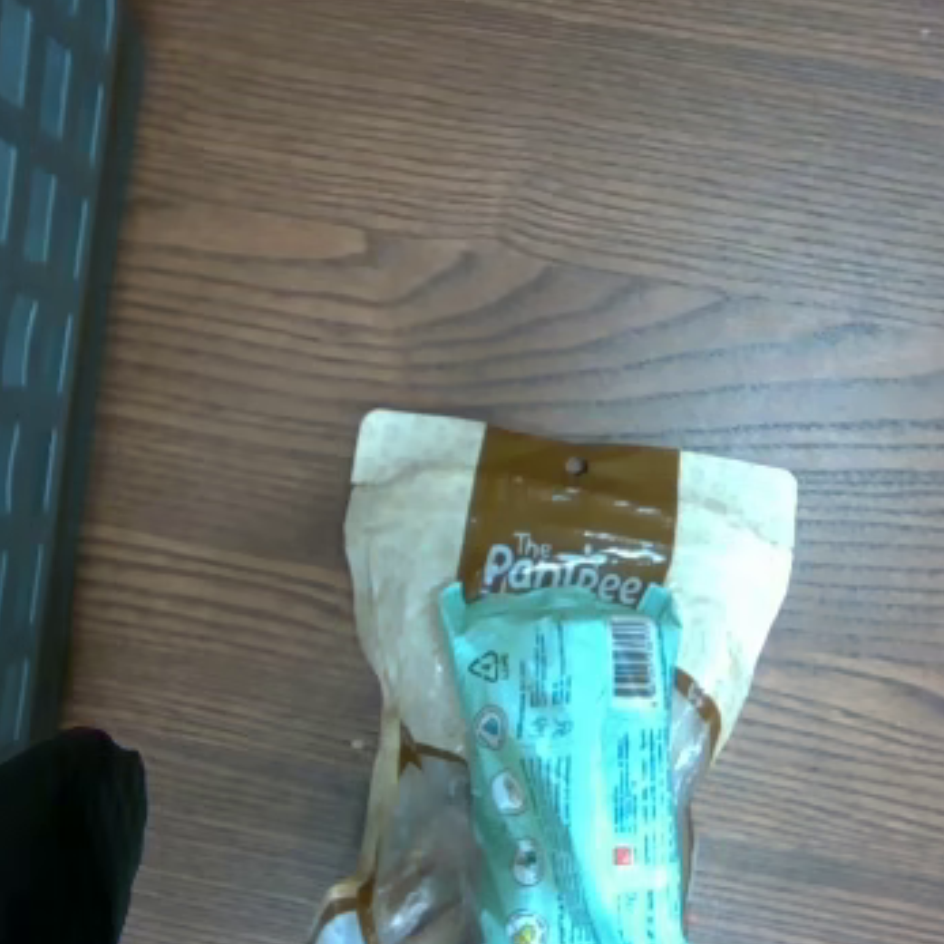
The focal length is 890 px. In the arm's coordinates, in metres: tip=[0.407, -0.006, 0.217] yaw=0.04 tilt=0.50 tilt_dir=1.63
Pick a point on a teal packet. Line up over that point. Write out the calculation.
Teal packet: at (561, 654)
Spot straight below the gripper: (555, 602)
Gap right in the image ≈ 0.002 m
Gap up in the image ≈ -0.014 m
Image right, in the arm's axes = (cos(yaw), sin(yaw)) = (cos(0.04), sin(0.04)) = (0.999, 0.040)
Image up, in the arm's axes = (-sin(yaw), cos(yaw)) = (-0.040, 0.999)
Move = gap right × image right + gap up × image up = 0.002 × (0.999, 0.040) + (-0.014) × (-0.040, 0.999) = (0.003, -0.014) m
New position = tip + move = (0.407, -0.006) + (0.003, -0.014) = (0.410, -0.020) m
Distance to move = √(0.003² + (-0.014)²) = 0.014 m
Lined up already (within 0.02 m)? 0.014 < 0.02, so yes
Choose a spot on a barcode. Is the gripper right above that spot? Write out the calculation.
Barcode: at (635, 629)
Spot straight below the gripper: (555, 602)
Gap right in the image ≈ 0.025 m
Gap up in the image ≈ -0.008 m
Image right, in the arm's axes = (cos(yaw), sin(yaw)) = (cos(0.04), sin(0.04)) = (0.999, 0.040)
Image up, in the arm's axes = (-sin(yaw), cos(yaw)) = (-0.040, 0.999)
Move = gap right × image right + gap up × image up = 0.025 × (0.999, 0.040) + (-0.008) × (-0.040, 0.999) = (0.025, -0.007) m
New position = tip + move = (0.407, -0.006) + (0.025, -0.007) = (0.432, -0.013) m
Distance to move = √(0.025² + (-0.007)²) = 0.026 m
Lined up (within 0.02 m)? 0.026 ≥ 0.02, so no
